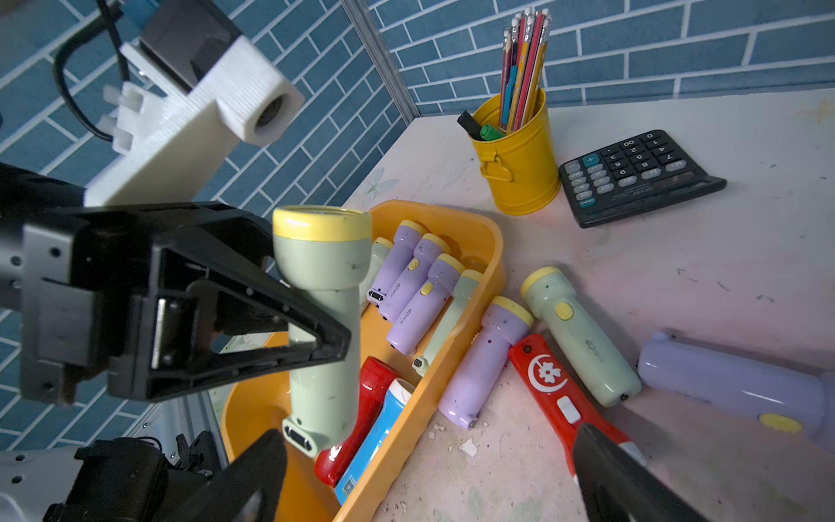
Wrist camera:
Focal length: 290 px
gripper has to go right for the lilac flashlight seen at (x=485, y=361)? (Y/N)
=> Y
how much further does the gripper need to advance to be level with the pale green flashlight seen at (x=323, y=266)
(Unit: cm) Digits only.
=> 5.0
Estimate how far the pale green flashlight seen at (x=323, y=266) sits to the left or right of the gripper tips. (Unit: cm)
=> 4.3 left
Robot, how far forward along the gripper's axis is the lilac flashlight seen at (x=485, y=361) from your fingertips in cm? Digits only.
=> 15.3
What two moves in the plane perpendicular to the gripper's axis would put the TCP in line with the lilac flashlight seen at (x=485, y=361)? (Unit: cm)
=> 6.0 right and 11.0 down
